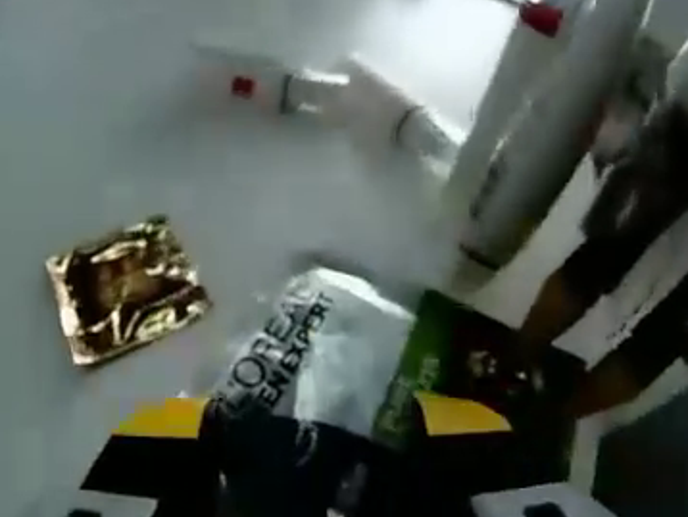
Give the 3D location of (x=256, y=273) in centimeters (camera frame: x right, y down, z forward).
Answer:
(-3.8, 0.7, 17.6)

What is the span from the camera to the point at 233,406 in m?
0.136

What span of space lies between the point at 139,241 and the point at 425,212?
0.497 feet

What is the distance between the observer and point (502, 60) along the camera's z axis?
6.38 inches

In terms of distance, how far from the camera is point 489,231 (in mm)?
155

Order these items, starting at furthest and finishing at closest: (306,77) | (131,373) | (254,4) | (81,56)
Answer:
(254,4) → (81,56) → (306,77) → (131,373)

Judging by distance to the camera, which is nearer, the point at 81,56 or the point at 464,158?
the point at 464,158

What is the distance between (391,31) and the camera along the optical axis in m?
0.427

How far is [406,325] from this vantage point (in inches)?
6.90

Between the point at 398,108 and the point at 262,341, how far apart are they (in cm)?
17.6

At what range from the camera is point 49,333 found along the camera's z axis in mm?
133

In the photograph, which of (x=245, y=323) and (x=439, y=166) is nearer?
(x=245, y=323)

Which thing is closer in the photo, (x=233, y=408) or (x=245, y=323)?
(x=233, y=408)

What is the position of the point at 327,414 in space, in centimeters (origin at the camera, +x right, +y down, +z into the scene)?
(-0.5, 5.8, 14.3)

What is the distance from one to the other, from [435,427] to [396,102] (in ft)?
0.713

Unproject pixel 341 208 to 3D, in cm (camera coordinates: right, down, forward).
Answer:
(-0.1, -2.6, 21.4)

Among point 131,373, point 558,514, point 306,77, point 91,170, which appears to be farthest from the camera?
point 306,77

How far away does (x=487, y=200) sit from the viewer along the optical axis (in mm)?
151

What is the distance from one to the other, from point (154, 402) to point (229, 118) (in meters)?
0.185

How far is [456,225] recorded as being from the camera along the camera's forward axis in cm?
22.4

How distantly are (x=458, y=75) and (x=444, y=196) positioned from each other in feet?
0.707

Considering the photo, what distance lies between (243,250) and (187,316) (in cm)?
4.3

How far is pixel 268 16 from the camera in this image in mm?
389
